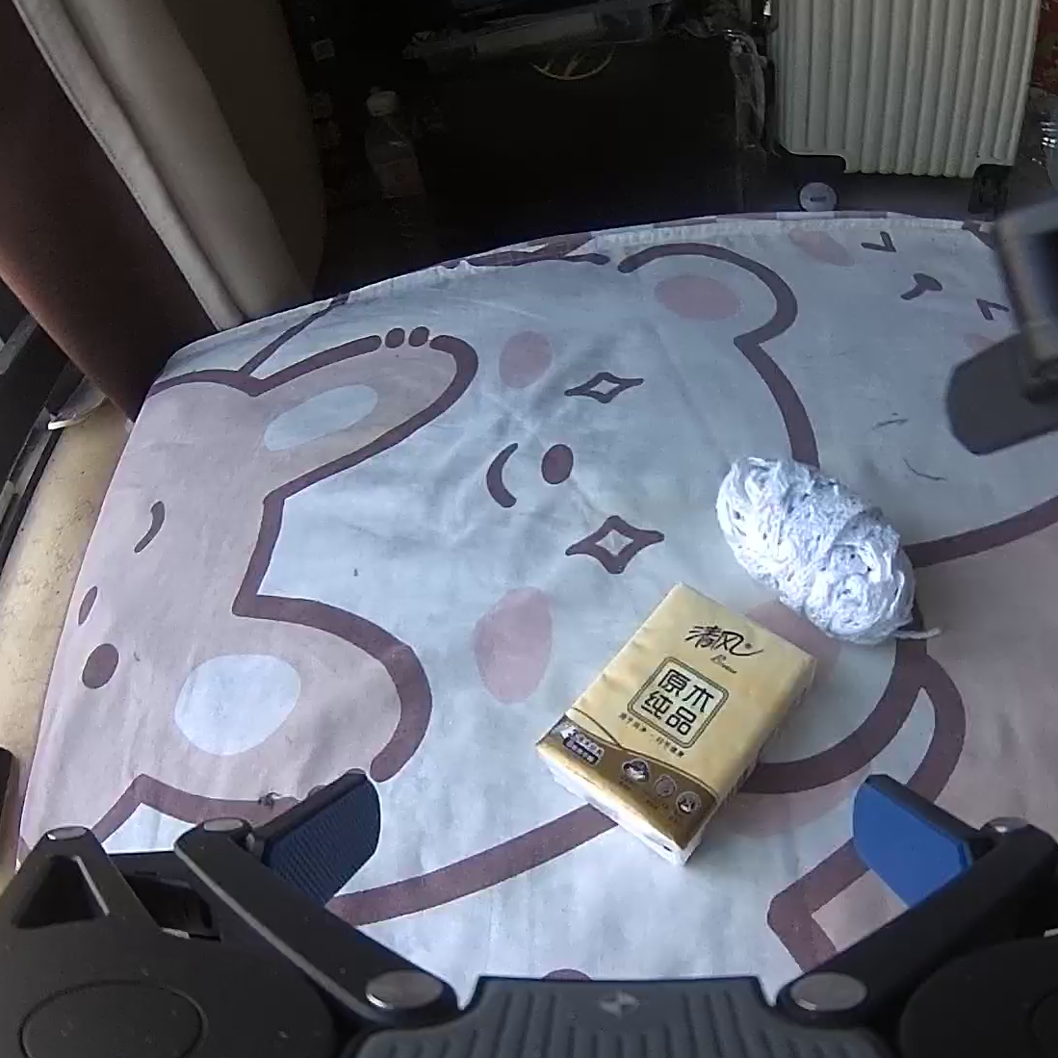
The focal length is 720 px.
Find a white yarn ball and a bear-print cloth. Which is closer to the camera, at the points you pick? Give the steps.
White yarn ball: pixel (816, 548), depth ≈ 23.2 cm
Bear-print cloth: pixel (388, 509), depth ≈ 30.8 cm
Depths: 23.2 < 30.8
Closer: white yarn ball
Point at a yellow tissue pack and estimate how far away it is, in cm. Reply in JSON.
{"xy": [679, 723], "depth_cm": 21.1}
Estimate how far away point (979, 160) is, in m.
0.726
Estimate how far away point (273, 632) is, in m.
0.278
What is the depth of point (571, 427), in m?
0.325
